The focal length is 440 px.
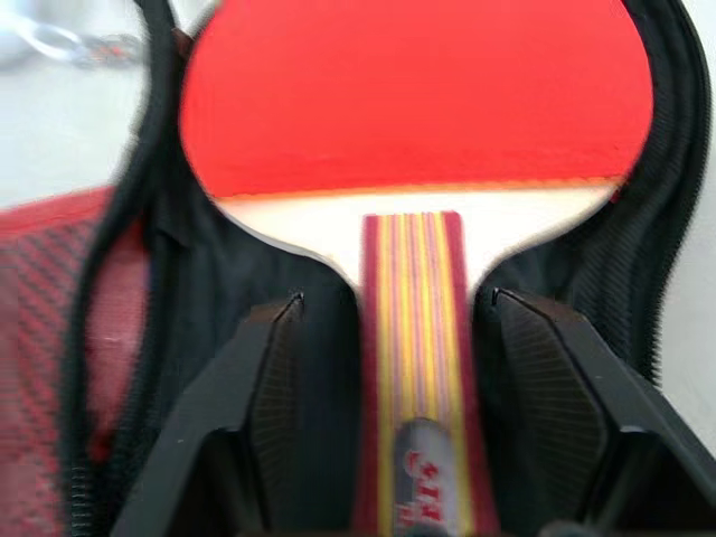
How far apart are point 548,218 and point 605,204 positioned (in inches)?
0.81

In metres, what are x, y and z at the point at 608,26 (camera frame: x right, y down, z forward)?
(0.078, -0.074, 0.132)

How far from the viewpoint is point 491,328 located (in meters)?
0.106

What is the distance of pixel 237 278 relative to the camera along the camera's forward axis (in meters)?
0.131

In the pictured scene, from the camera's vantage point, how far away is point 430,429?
94 millimetres

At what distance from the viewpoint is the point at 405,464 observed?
9.2 cm

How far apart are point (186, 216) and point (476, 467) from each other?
111 millimetres

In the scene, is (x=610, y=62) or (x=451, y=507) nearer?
(x=451, y=507)

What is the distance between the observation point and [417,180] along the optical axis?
124 mm

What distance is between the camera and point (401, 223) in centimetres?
11.9

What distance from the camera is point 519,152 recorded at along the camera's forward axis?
12.4 centimetres

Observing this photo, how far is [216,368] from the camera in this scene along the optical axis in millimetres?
70

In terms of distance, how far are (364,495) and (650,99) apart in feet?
0.430

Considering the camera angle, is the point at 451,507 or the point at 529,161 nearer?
the point at 451,507

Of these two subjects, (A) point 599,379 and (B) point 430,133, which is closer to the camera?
(A) point 599,379

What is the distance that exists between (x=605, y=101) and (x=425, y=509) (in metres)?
0.120

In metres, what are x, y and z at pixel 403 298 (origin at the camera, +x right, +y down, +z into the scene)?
(0.013, 0.007, 0.108)

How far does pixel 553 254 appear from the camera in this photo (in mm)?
117

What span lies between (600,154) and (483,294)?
54 mm

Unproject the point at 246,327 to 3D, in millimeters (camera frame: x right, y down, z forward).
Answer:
(-19, 10, 79)

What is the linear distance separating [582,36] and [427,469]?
0.133 metres
